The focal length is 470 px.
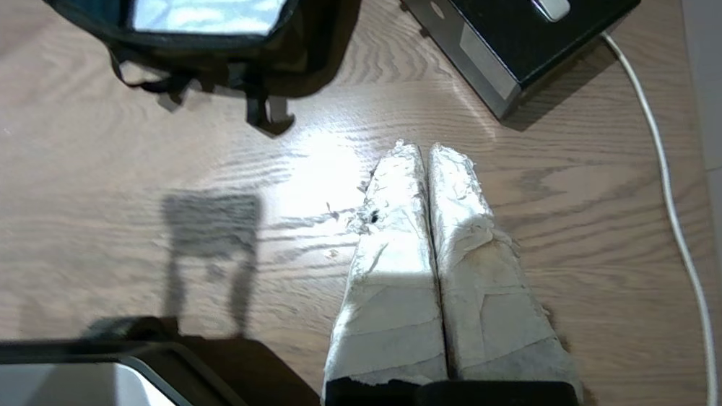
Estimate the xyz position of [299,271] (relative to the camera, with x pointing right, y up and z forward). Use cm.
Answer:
(-8.2, -9.1, 62.9)

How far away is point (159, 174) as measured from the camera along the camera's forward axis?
65.7 cm

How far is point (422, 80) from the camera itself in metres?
0.64

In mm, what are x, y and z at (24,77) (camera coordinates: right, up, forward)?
(-492, 183, 687)

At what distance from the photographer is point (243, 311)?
0.63 m

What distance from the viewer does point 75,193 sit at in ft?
2.19

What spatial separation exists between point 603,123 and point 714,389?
36.8cm

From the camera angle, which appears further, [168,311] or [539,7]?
[168,311]

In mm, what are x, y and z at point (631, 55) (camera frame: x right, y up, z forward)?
(373, 204, 613)

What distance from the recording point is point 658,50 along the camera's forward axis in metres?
0.61

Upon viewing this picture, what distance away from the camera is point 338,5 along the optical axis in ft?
2.14

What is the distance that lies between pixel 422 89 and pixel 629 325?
0.41m

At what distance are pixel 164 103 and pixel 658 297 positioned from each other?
28.33 inches

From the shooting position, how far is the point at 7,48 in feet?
2.27

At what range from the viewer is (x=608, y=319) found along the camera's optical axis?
0.59 meters

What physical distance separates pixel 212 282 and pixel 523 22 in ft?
1.66

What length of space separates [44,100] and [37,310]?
0.974 ft

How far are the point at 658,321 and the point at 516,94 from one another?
1.166ft

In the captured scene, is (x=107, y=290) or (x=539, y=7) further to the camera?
(x=107, y=290)

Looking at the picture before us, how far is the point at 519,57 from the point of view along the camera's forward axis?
48.3 cm
